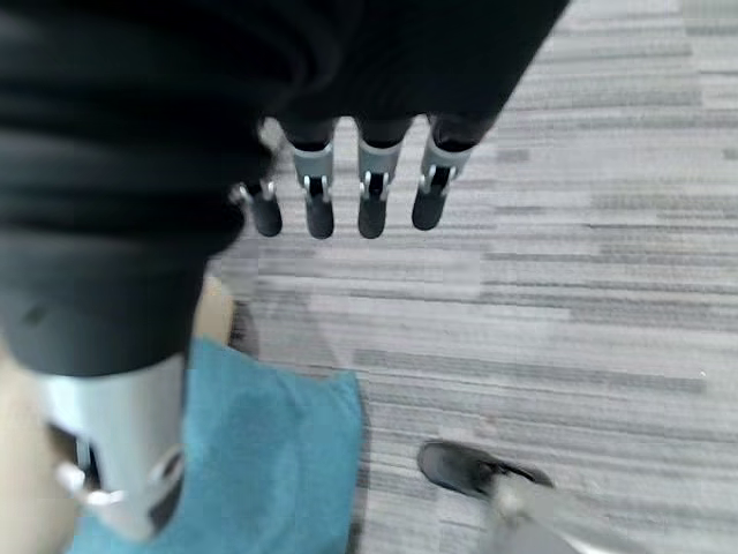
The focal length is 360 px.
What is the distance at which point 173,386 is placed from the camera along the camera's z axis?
2.60 inches

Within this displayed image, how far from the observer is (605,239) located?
571mm

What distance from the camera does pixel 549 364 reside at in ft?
1.750

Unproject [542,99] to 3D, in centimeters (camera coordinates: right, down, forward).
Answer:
(35.3, -36.0, 67.6)

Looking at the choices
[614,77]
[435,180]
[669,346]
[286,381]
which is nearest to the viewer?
[435,180]

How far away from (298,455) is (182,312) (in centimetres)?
37.6

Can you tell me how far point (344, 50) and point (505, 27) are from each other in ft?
0.094

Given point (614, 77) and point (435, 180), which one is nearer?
point (435, 180)

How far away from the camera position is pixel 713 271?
0.524 meters

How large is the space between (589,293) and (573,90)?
15.44 inches

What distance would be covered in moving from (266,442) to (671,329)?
565mm

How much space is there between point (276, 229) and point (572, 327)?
0.518 metres

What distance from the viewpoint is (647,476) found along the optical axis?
18.48 inches

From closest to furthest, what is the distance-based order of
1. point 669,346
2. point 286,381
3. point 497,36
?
point 497,36 → point 286,381 → point 669,346

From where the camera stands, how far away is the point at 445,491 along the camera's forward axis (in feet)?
1.680

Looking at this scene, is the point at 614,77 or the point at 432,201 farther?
the point at 614,77

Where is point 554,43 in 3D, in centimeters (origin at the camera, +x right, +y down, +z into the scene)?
(39.6, -49.1, 71.2)

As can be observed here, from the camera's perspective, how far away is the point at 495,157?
0.658 meters

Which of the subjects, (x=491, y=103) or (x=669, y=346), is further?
(x=669, y=346)

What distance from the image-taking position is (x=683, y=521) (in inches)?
17.60

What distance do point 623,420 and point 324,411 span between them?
15.87 inches

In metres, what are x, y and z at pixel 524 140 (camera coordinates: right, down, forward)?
(0.310, -0.277, 0.657)

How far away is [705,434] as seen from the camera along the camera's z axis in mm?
469
